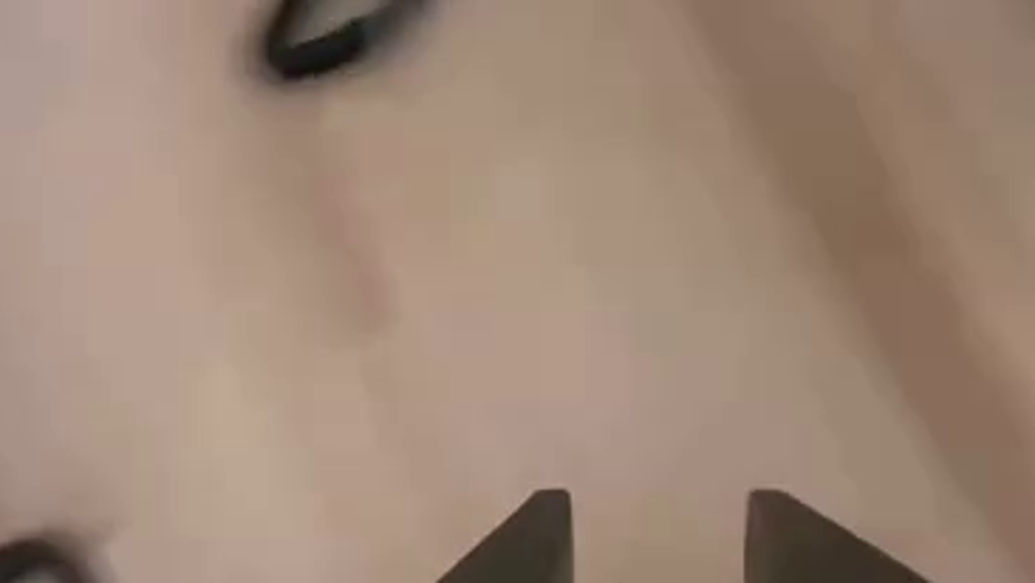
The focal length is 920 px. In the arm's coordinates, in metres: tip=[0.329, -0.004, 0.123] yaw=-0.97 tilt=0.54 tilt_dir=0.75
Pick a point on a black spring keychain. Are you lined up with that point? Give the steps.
Black spring keychain: at (29, 561)
Spot straight below the gripper: (661, 533)
Offset right in the picture ≈ -0.173 m
Offset up in the picture ≈ -0.009 m
Picture right, in the arm's axes = (cos(yaw), sin(yaw)) = (cos(-0.97), sin(-0.97)) = (0.565, -0.825)
Picture up, in the arm's axes = (-sin(yaw), cos(yaw)) = (0.825, 0.565)
Move = offset right * picture right + offset up * picture up = -0.173 * (0.565, -0.825) + (-0.009) * (0.825, 0.565) = (-0.105, 0.138) m
New position = tip + move = (0.329, -0.004) + (-0.105, 0.138) = (0.224, 0.134) m
Distance to move = sqrt((-0.105)^2 + 0.138^2) = 0.173 m
Lined up (within 0.02 m)? 0.173 >= 0.02, so no
